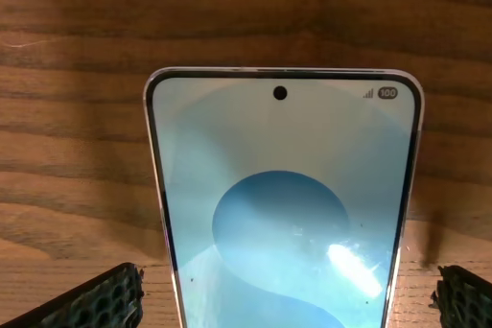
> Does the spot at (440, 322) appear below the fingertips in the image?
yes
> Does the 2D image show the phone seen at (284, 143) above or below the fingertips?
above
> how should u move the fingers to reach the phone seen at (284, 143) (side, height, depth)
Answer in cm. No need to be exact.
left by 0; up by 4; forward by 1
